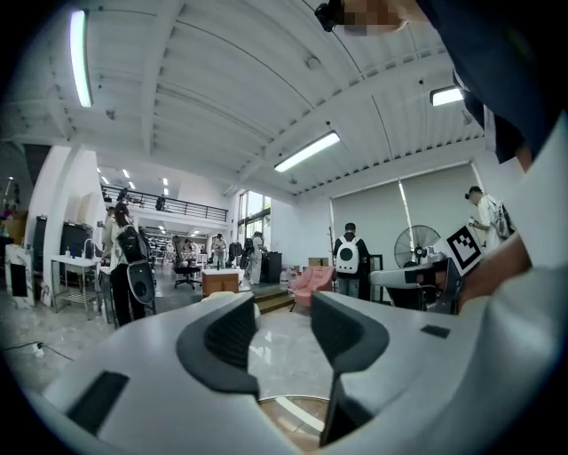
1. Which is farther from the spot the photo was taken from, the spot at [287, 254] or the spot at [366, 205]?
spot at [287, 254]
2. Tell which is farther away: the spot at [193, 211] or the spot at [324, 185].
spot at [193, 211]
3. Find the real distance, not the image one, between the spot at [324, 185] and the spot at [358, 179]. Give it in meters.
0.99
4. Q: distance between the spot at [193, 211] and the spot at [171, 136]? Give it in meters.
3.39
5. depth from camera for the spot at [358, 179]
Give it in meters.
2.99
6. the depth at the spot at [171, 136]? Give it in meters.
1.62
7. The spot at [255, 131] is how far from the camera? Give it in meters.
1.87
